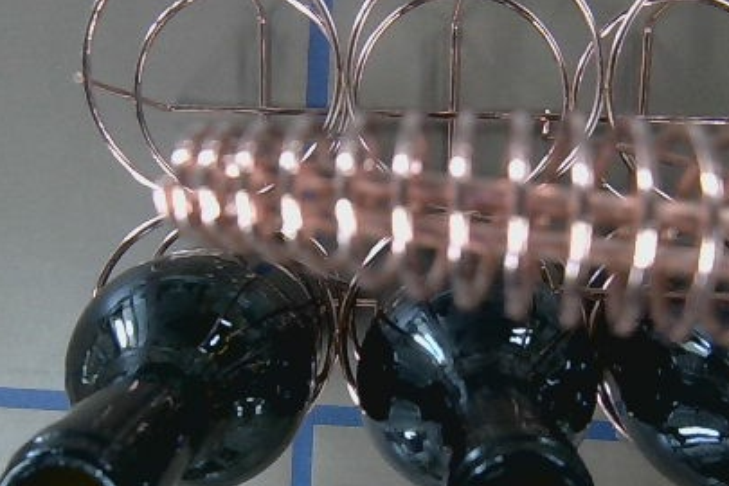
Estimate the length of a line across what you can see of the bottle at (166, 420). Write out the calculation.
True size ≈ 6.4 cm
Opposite edges: (67, 372), (262, 467)
Size in pixels = √((262 - 67)² + (467 - 372)²) = 217 px
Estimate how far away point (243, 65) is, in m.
0.380
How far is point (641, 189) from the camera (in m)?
0.064
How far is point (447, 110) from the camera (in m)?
0.382
